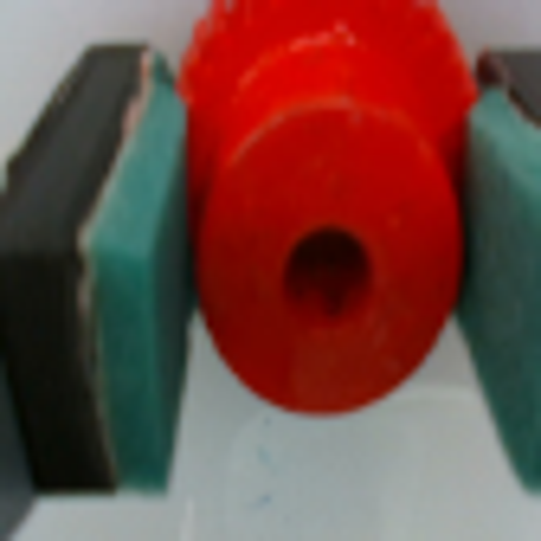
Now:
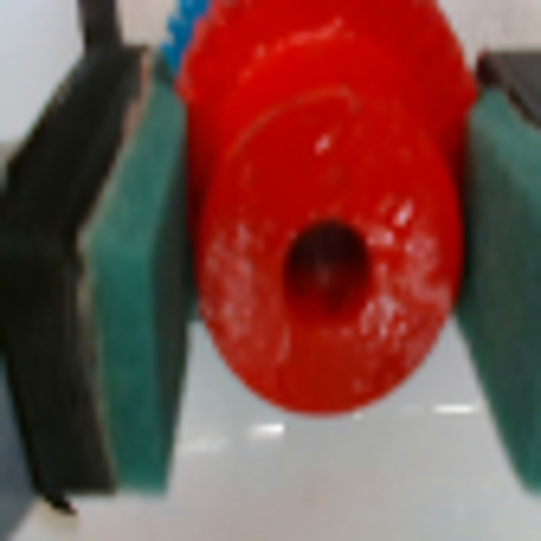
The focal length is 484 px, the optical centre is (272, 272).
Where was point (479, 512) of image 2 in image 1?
out of view
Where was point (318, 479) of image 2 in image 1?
out of view
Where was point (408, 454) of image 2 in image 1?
out of view
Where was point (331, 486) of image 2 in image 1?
out of view
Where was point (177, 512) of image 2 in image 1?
out of view
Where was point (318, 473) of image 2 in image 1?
out of view
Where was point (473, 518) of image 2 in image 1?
out of view
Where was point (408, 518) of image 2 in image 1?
out of view
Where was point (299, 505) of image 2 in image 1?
out of view
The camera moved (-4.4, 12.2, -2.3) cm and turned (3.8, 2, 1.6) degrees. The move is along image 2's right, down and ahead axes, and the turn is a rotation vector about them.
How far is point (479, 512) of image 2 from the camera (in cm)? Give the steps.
In image 1: out of view, so can't triangulate
Depth ≈ 33.5 cm
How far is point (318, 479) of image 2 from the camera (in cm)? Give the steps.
In image 1: out of view, so can't triangulate
Depth ≈ 31.9 cm
